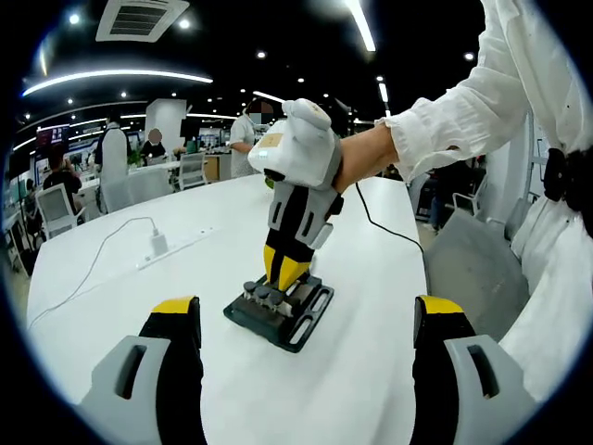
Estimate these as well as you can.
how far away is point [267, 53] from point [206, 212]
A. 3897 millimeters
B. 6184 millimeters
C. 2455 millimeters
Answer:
A.
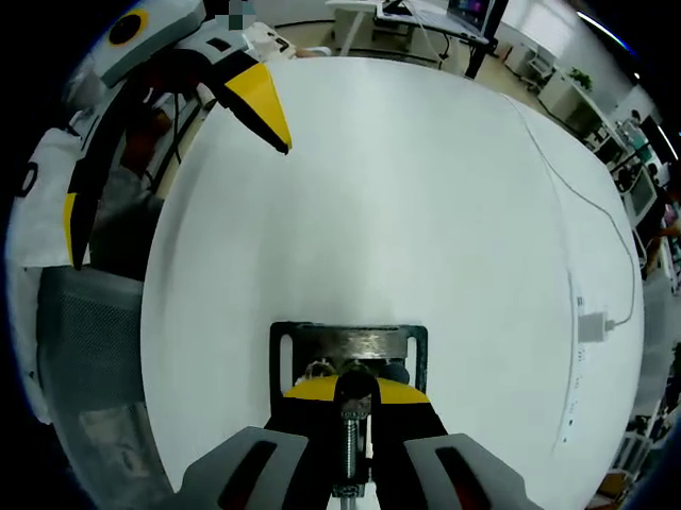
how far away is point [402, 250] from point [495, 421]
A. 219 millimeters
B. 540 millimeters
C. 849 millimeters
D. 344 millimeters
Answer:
A.
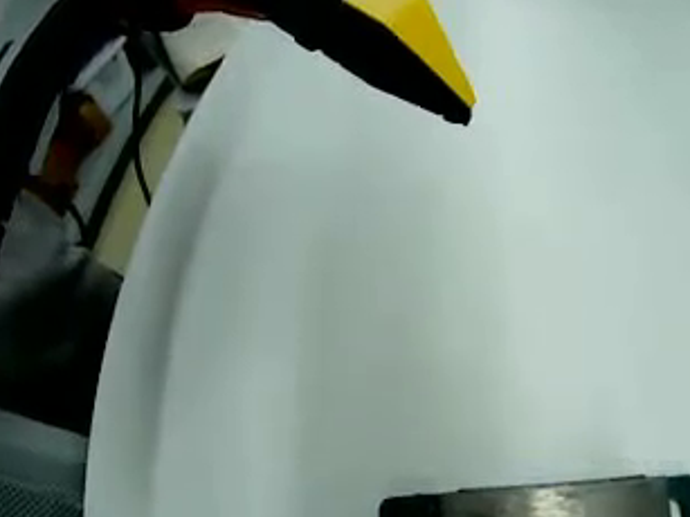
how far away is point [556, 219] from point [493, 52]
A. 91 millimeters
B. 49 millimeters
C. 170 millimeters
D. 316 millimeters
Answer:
C.
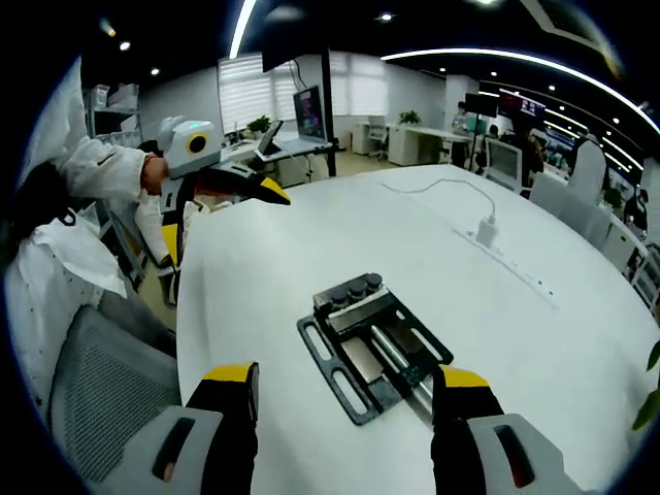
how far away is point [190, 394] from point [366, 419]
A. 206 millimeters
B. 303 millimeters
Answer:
A.
